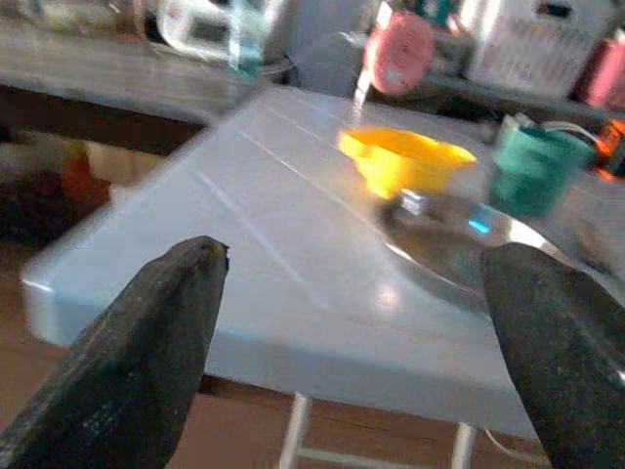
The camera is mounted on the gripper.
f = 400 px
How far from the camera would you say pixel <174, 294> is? 71 millimeters
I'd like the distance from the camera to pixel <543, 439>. 75 millimeters
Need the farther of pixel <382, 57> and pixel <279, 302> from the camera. pixel <382, 57>
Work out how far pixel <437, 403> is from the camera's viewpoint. 232 millimeters
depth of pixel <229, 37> 921 millimeters
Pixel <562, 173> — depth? 394 millimeters
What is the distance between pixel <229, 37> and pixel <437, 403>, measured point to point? 919 millimeters
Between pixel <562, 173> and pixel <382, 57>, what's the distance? 497 millimeters
